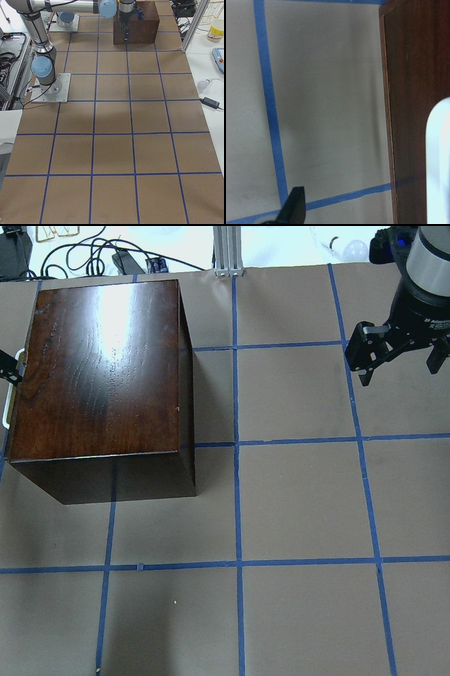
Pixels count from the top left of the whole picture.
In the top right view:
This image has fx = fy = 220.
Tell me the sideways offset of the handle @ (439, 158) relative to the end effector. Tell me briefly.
0.040 meters to the right, approximately.

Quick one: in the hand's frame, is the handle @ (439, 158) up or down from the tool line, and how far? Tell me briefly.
Roughly 0.034 meters up.

